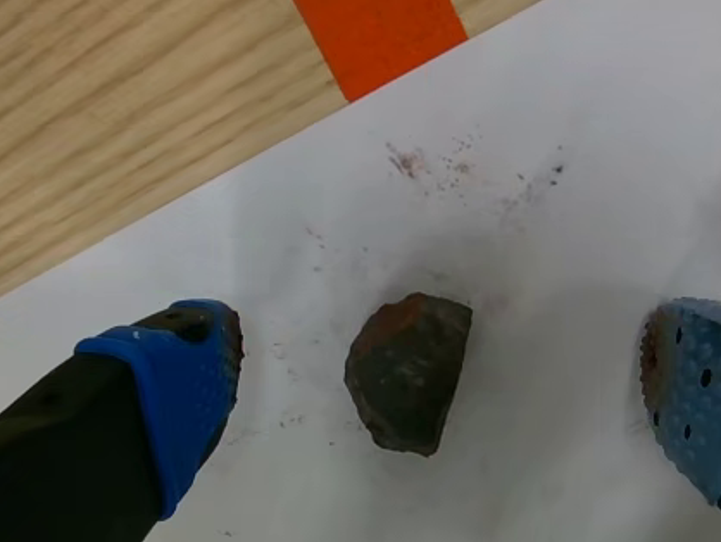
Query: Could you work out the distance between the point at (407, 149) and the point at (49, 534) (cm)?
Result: Estimated: 7.2 centimetres.
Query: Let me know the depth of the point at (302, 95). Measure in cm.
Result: The point at (302, 95) sits about 10.6 centimetres away.
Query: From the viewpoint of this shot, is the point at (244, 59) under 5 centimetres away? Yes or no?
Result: No
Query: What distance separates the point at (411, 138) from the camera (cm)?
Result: Approximately 10.6 centimetres.
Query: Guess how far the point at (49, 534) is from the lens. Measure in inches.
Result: I'd estimate 3.0 inches.
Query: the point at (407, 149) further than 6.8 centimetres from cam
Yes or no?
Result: Yes
